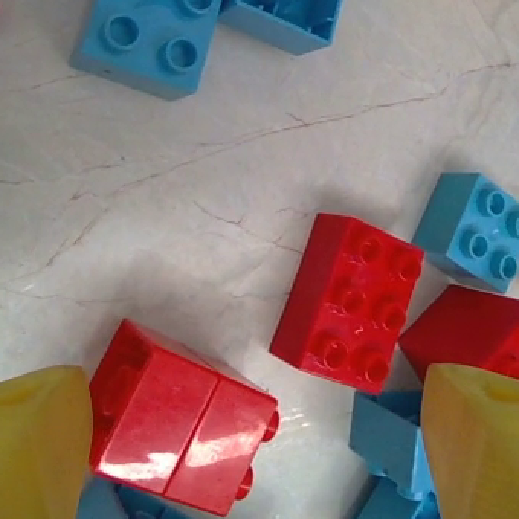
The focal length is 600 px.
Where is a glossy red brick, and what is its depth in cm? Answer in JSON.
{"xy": [342, 318], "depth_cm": 17.9}
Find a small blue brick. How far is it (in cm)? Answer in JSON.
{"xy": [475, 231], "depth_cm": 20.1}
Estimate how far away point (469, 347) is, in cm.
18.8
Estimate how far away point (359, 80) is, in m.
0.20
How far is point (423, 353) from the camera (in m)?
0.20
